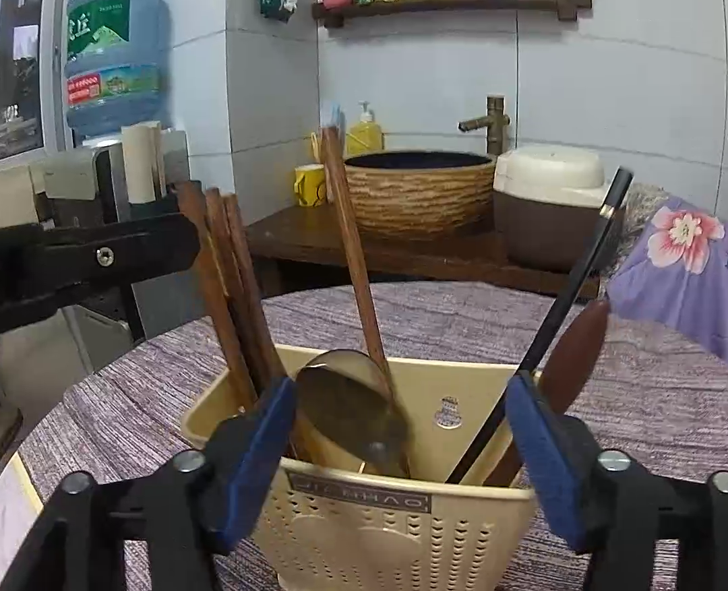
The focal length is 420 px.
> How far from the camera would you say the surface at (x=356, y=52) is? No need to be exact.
1055 millimeters
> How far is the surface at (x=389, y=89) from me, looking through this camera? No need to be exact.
1064 millimeters
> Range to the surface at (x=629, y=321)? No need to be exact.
449 millimeters
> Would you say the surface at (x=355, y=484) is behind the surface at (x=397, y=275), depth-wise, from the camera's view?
no
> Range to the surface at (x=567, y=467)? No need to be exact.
73 millimeters
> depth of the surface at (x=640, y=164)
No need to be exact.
859 millimeters
